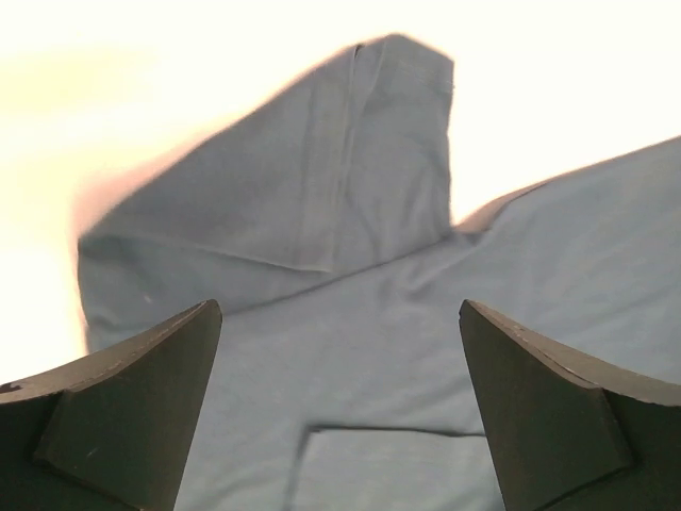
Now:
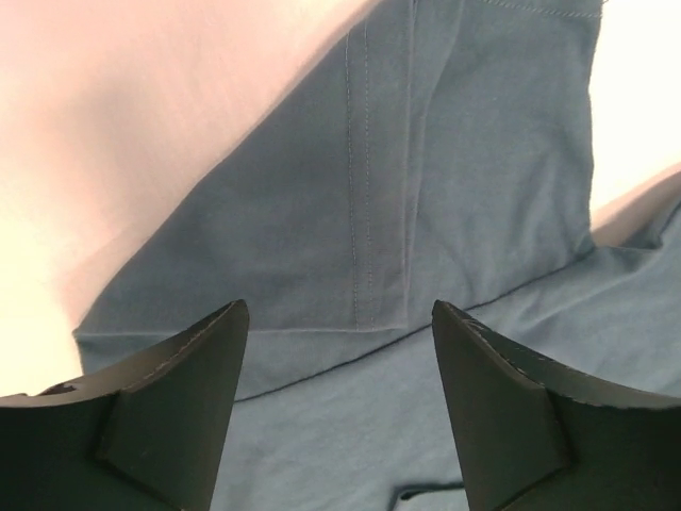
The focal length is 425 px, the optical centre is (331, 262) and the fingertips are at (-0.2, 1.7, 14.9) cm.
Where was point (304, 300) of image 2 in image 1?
[261, 239]
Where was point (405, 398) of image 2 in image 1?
[324, 337]
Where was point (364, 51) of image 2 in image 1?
[324, 78]
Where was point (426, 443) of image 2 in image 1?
[336, 383]
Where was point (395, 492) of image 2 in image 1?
[307, 428]
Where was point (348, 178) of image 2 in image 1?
[303, 158]
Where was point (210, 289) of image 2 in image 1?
[196, 217]
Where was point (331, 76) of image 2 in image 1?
[302, 89]
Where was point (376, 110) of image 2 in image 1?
[326, 116]
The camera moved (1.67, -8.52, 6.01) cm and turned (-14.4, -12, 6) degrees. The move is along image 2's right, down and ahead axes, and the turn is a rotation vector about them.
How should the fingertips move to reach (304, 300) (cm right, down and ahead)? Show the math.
Same point in image 1: (261, 239)
Lens distortion: small
Without the rotation = (261, 239) rotated by (14.4, 12, -6) degrees = (342, 132)
Shift in y = 132 − 300 = -168 px
Pixels from centre = 132 − 262 = -130 px
Depth = (focal length × move down − pixels from centre × move ahead) / shift = (425 × (-8.52) − (-130) × 6.01) / (-168) = (-3621 − (-781.3)) / (-168) = -2839.7 / (-168) = 16.9 cm
Right of the camera = (x − centre x) × depth / focal length = (304 − 331) × 16.9 / 425 = -1.1 cm
Down from the camera = (y − centre y) × depth / focal length = (300 − 262) × 16.9 / 425 = 1.5 cm
Offset = (right, down, depth) − fingertips = (-1.1, 1.5, 16.9) − (-0.2, 1.7, 14.9) = (-0.9, -0.2, 2.0) cm
Between the fingers? maybe
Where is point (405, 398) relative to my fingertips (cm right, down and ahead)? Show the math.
Same point in image 1: (324, 337)
Lens distortion: small
Without the rotation = (324, 337) rotated by (14.4, 12, -6) degrees = (416, 225)
Shift in y = 225 − 398 = -173 px
Pixels from centre = 225 − 262 = -37 px
Depth = (focal length × move down − pixels from centre × move ahead) / shift = (425 × (-8.52) − (-37) × 6.01) / (-173) = (-3621 − (-222.37)) / (-173) = -3398.63 / (-173) = 19.6 cm
Right of the camera = (x − centre x) × depth / focal length = (405 − 331) × 19.6 / 425 = 3.4 cm
Down from the camera = (y − centre y) × depth / focal length = (398 − 262) × 19.6 / 425 = 6.3 cm
Offset = (right, down, depth) − fingertips = (3.4, 6.3, 19.6) − (-0.2, 1.7, 14.9) = (3.6, 4.6, 4.7) cm
Between the fingers? no
